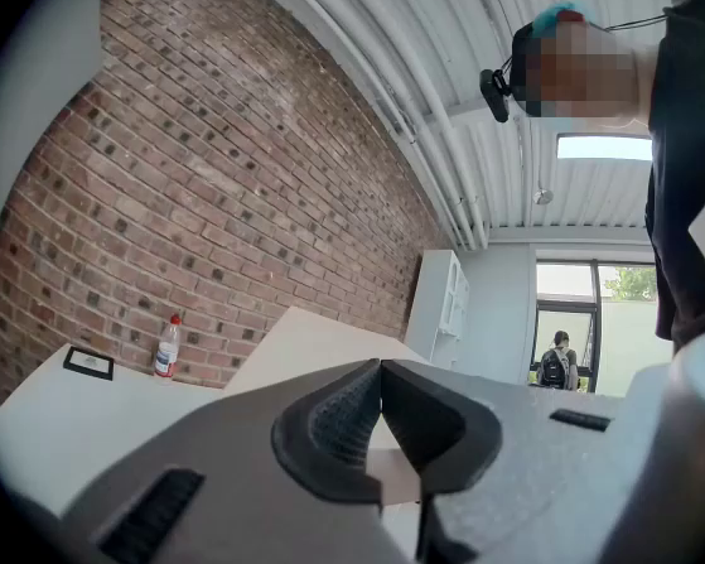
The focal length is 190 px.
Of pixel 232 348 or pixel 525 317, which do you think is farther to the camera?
pixel 525 317

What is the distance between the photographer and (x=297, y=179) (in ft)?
2.56

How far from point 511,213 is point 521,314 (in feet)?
4.44

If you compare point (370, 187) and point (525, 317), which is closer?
point (370, 187)

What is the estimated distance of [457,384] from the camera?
0.233 feet

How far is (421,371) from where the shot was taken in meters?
0.09

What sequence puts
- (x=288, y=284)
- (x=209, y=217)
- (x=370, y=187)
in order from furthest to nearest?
(x=370, y=187) → (x=288, y=284) → (x=209, y=217)

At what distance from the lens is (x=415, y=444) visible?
7.8cm

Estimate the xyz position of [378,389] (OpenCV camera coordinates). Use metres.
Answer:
(0.014, 0.062, 0.102)

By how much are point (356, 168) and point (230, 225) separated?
0.77 meters

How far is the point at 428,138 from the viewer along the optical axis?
3.653 ft

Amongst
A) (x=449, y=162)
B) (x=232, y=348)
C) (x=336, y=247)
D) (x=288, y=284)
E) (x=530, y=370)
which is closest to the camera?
(x=232, y=348)

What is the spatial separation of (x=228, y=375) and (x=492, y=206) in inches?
115.12

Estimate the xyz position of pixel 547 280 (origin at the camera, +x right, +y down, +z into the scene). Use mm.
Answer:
(2758, 30, 1904)

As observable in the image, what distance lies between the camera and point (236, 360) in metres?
0.67

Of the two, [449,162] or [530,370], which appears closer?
[449,162]

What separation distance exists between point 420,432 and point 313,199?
36.56 inches

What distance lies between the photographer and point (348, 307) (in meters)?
1.09

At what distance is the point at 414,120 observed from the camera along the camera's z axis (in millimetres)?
1042

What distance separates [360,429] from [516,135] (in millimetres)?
2211

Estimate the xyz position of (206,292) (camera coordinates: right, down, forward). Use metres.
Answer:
(-0.508, 0.041, 0.589)

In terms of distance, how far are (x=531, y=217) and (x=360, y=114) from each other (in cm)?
251.5

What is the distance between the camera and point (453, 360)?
6.290 ft
